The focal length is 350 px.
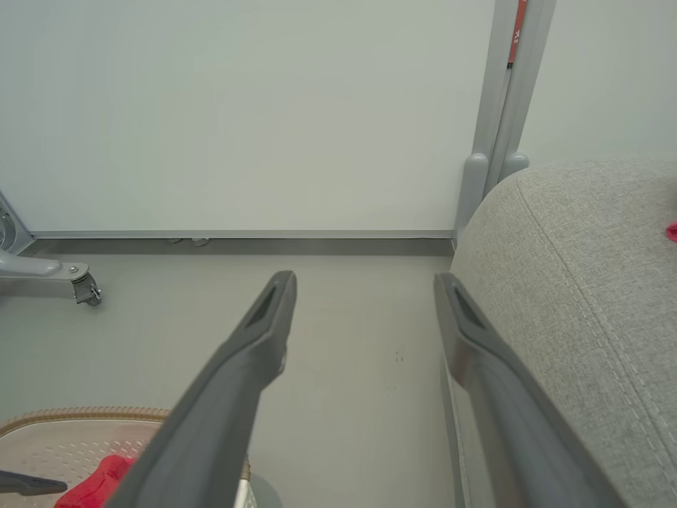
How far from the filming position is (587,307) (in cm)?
19.4

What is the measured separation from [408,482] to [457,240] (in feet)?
1.325

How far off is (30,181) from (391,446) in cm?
83.0

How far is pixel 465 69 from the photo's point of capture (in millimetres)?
506

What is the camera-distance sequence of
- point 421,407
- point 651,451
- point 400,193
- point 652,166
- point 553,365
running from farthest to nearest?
point 400,193, point 421,407, point 652,166, point 553,365, point 651,451

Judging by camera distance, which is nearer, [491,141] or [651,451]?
[651,451]

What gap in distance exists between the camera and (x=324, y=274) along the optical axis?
2.338 feet

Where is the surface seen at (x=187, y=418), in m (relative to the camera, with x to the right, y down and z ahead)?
(-0.028, 0.031, 0.065)

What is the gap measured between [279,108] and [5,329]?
2.207 feet

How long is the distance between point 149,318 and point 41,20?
50.7 centimetres

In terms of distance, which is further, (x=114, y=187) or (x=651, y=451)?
(x=114, y=187)

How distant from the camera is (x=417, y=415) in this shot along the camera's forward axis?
47.3 cm

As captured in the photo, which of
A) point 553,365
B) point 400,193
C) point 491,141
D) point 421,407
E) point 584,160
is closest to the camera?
point 553,365

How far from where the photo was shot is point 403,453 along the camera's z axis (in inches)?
17.24

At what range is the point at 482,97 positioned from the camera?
52.7 centimetres

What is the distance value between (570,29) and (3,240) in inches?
44.23

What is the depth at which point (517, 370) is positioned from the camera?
71 mm

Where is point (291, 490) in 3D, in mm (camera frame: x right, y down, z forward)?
(-57, 287, 417)

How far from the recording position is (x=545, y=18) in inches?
17.97

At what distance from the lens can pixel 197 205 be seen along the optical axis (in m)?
0.698

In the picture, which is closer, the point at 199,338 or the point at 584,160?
the point at 584,160

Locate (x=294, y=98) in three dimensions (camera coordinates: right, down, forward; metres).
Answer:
(-0.070, -0.249, 0.554)

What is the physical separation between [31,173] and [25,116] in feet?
0.401
